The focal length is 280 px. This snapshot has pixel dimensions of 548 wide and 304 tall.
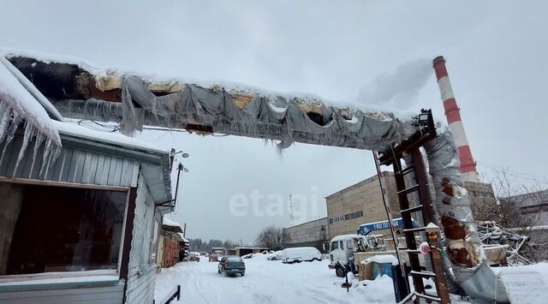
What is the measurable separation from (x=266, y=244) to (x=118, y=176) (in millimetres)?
78664

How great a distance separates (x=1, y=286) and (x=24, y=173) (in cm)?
134

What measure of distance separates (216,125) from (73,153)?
2202 millimetres

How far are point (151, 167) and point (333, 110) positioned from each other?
135 inches

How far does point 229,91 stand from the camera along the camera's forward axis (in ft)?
16.2

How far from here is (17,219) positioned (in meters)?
4.17

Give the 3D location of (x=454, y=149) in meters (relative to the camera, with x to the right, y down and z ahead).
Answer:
(3.74, -0.05, 5.88)

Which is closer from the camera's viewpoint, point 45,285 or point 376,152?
point 45,285

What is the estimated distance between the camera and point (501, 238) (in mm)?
10969

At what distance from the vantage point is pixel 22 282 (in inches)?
134

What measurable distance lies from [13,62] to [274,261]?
3771 centimetres

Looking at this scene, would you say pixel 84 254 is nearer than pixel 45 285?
No

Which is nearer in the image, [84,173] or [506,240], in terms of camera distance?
[84,173]

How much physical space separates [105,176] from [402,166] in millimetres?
6092

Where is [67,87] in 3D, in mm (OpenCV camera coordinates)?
(-3190, -991, 4371)

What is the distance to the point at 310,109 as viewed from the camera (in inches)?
211

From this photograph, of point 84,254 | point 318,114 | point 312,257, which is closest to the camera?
point 84,254

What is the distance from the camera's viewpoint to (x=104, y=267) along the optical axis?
4.00 m

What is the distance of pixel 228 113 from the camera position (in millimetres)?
4922

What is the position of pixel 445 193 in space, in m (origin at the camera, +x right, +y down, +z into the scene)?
(3.42, 0.84, 5.64)

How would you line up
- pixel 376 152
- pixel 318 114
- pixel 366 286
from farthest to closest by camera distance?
pixel 366 286, pixel 376 152, pixel 318 114

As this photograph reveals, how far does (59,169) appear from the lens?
12.5 feet

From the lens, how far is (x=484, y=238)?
36.6ft
